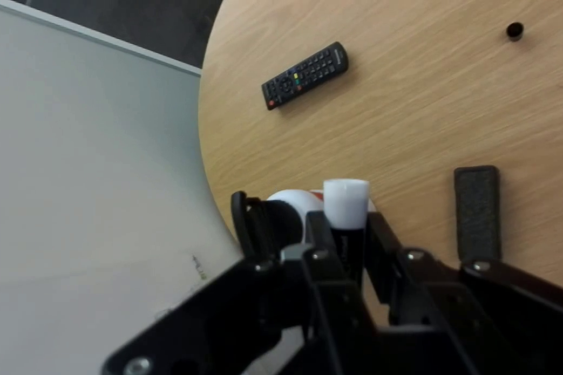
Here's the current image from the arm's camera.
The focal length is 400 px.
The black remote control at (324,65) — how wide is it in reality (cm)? about 5.0 cm
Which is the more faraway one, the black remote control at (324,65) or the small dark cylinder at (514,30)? the black remote control
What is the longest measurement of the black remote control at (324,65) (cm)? about 15.8 cm
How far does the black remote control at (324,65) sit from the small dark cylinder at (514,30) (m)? about 0.259 m
